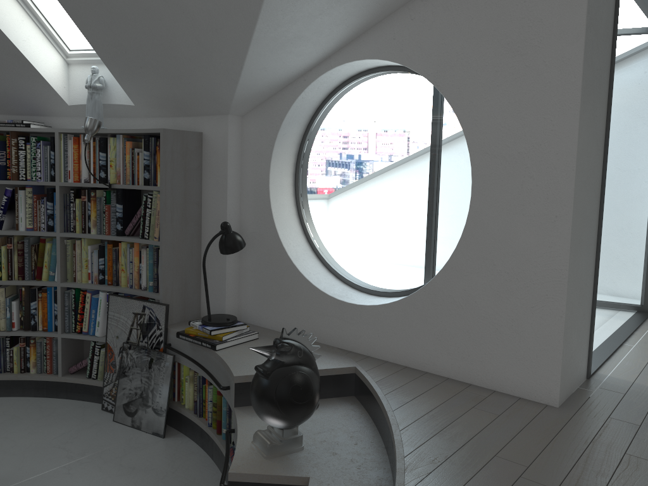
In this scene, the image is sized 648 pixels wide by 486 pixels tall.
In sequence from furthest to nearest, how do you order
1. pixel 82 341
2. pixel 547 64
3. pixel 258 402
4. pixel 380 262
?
pixel 380 262, pixel 82 341, pixel 547 64, pixel 258 402

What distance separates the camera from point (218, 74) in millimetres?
3444

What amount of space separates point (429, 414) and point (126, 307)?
239 cm

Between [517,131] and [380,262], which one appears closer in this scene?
[517,131]

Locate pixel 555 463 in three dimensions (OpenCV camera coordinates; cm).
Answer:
(90, 92, 218)

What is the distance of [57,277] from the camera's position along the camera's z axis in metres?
4.22

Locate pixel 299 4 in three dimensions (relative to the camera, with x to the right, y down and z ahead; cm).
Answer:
(-13, -111, 281)

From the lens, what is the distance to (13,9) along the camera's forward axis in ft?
12.3

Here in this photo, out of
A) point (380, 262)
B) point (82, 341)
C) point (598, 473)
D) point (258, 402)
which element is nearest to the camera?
point (598, 473)

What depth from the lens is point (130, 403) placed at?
12.8ft

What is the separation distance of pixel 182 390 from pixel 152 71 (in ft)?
7.08

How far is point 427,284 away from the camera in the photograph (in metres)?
3.12

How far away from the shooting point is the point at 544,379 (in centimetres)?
275

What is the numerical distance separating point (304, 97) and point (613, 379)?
2.49 m

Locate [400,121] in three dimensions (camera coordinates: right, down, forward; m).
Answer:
(4.61, -6.31, 33.92)

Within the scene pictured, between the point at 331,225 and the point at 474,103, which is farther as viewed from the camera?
the point at 331,225

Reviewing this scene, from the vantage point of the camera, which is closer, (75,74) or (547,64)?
(547,64)

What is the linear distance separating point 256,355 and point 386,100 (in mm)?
31829

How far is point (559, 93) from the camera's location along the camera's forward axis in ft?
8.63

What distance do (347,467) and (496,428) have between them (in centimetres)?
68

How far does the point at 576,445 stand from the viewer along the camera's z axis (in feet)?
7.65

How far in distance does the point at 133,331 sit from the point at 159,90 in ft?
5.59

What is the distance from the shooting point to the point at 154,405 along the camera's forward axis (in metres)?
3.79
